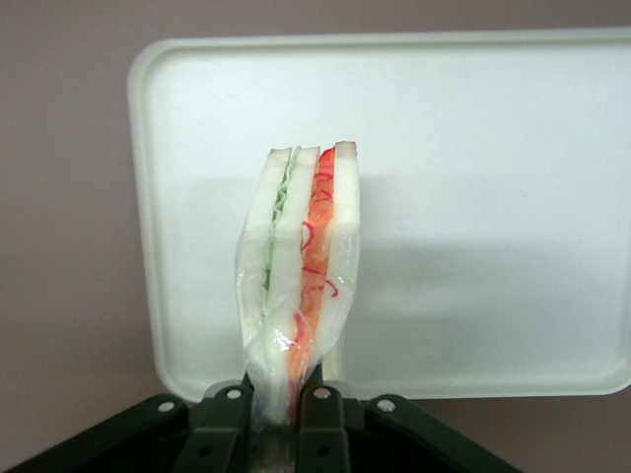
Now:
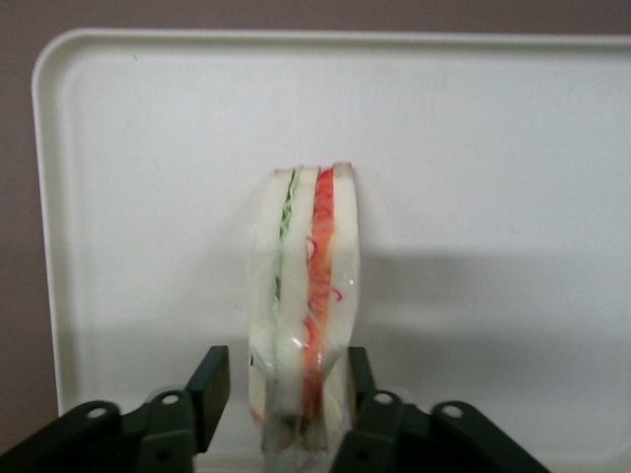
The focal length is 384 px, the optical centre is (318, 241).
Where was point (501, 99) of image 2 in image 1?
[511, 86]
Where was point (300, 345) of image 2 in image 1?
moved
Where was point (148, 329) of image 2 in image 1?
[225, 286]
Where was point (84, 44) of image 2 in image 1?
[169, 53]
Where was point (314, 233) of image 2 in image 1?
moved
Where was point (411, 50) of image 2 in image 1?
[438, 49]
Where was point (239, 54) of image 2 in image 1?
[297, 56]
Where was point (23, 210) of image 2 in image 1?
[120, 191]
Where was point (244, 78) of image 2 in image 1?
[301, 76]
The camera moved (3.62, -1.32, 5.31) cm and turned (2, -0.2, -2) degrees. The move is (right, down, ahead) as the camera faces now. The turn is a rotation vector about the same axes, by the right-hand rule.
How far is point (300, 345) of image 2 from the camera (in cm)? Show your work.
Same point in image 1: it moved, so can't triangulate
Depth ≈ 14.8 cm
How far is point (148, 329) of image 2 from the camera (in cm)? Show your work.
Same point in image 1: (225, 286)
Lens distortion: small
Without the rotation = (225, 286) rotated by (-2, 0.2, 2) degrees = (224, 296)
Shift in x = 224 − 148 = 76 px
Pixels from centre = 224 − 318 = -94 px
Depth = (focal length × move right − pixels from centre × move ahead) / shift = (384 × 3.62 − (-94) × 5.31) / 76 = (1390.08 − (-499.14)) / 76 = 1889.22 / 76 = 24.9 cm
